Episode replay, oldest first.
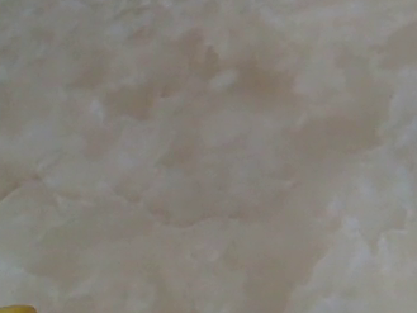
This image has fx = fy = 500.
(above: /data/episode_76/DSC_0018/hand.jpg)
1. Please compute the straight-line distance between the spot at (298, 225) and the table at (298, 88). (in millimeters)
Approximately 76 mm.
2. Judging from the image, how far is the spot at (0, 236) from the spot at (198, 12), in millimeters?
Approximately 172 mm.
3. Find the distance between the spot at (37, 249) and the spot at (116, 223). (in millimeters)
Approximately 46 mm.
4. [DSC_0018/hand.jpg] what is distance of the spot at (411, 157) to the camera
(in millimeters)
Approximately 226 mm.
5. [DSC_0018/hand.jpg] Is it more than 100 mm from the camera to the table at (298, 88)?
Yes.
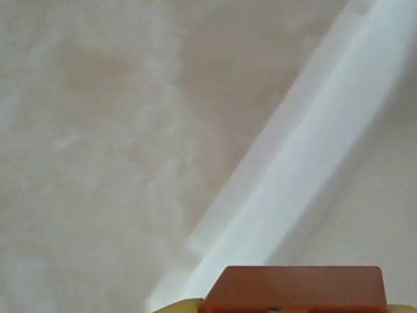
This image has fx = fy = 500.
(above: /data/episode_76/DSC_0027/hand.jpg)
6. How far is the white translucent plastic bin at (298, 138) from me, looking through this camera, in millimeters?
Approximately 147 mm.
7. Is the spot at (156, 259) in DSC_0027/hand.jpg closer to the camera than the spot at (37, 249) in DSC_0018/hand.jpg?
Yes.
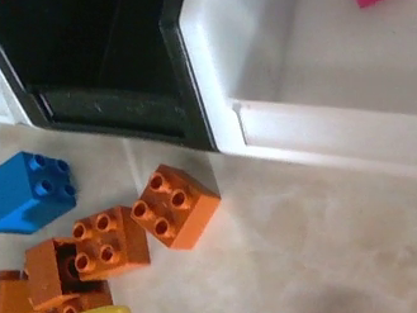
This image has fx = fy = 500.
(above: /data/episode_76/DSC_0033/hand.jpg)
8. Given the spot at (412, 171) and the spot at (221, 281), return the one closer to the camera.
The spot at (412, 171).
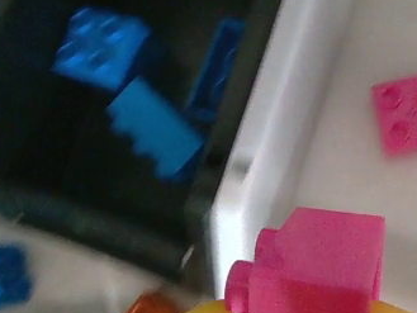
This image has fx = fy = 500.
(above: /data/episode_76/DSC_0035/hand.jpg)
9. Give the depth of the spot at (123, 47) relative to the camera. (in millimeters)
Approximately 238 mm.
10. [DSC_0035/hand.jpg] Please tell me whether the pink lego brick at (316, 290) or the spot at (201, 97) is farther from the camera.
The spot at (201, 97).
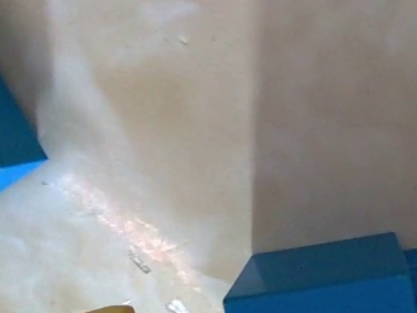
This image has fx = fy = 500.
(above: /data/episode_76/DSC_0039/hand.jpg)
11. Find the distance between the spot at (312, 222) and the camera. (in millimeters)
Approximately 128 mm.
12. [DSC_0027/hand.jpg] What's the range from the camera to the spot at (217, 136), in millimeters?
Approximately 237 mm.
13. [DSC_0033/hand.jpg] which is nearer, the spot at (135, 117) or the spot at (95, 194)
The spot at (135, 117).
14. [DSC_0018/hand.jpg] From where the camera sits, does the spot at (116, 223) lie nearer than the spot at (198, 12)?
Yes.
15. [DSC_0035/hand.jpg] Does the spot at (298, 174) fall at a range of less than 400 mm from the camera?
Yes.
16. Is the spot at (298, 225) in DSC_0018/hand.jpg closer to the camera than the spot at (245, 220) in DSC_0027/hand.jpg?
No.
